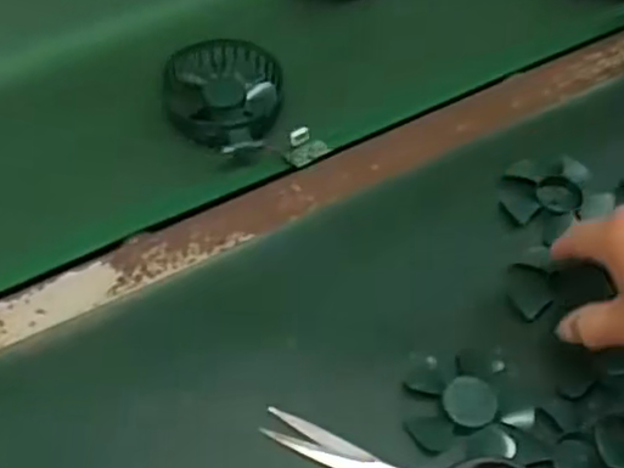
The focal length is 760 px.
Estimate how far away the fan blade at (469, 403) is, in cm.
43.9
